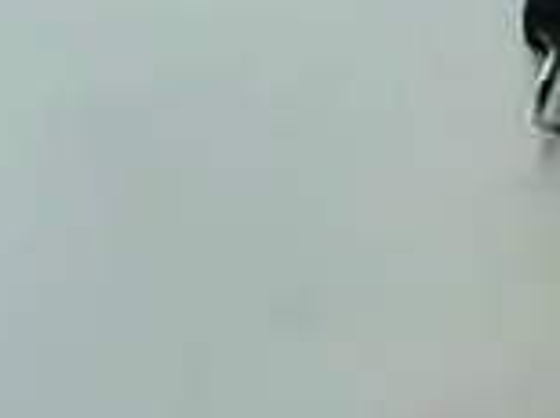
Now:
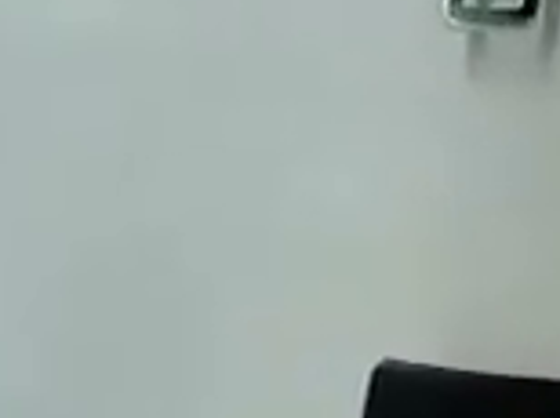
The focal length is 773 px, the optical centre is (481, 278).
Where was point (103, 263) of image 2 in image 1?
[200, 289]
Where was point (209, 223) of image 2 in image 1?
[296, 272]
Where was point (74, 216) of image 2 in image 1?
[179, 244]
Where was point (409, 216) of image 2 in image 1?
[464, 294]
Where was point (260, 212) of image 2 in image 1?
[340, 270]
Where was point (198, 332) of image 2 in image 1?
[273, 362]
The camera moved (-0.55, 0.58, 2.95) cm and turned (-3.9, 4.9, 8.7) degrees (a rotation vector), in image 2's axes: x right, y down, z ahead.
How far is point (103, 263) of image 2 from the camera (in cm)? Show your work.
Match in image 1: (200, 289)
Lens distortion: too large to triangulate
Estimated depth ≈ 15.9 cm
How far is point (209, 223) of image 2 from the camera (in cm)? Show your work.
Match in image 1: (296, 272)
Lens distortion: too large to triangulate
Estimated depth ≈ 16.1 cm
